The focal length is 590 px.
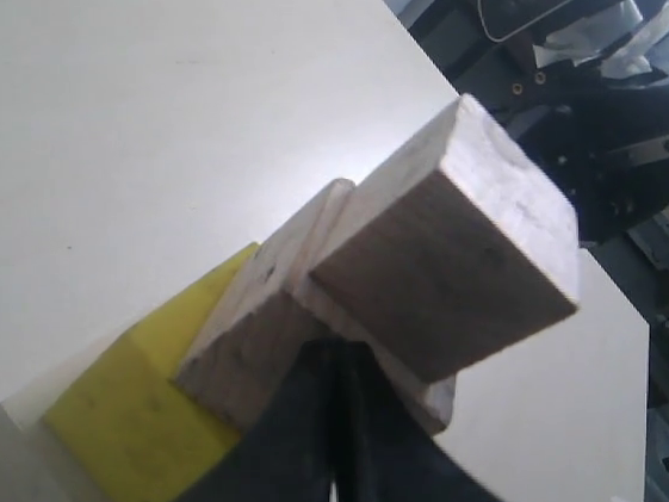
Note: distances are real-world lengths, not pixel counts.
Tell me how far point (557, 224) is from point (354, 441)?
2.39 inches

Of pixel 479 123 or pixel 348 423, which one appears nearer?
pixel 348 423

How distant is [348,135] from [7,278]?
354 mm

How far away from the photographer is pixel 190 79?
447 mm

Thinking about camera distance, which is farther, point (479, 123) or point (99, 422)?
point (99, 422)

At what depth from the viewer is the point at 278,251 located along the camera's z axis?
0.146 metres

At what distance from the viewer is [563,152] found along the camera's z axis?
0.286m

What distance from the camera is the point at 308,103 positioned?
1.790 ft

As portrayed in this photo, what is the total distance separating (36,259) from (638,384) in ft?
2.208

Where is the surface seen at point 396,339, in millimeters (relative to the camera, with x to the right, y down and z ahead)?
(13, 18, 120)

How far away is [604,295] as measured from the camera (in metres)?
0.796

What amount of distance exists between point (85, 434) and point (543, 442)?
42.8cm

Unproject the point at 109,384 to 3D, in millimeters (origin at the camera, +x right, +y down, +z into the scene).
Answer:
(-60, 36, 160)

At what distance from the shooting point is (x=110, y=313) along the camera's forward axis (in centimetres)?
30.2

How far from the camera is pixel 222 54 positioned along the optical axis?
49.4cm

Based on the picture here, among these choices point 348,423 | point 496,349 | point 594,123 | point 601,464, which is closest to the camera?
point 348,423

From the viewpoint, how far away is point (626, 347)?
745 mm

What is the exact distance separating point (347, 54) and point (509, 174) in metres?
0.587

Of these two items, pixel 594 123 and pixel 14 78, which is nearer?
pixel 594 123

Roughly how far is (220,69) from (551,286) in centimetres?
43.1

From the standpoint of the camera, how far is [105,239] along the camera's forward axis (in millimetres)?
324

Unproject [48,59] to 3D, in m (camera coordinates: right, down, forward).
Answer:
(-0.178, -0.119, 0.363)

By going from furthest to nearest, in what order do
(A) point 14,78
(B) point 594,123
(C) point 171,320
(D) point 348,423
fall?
(A) point 14,78 > (B) point 594,123 > (C) point 171,320 > (D) point 348,423
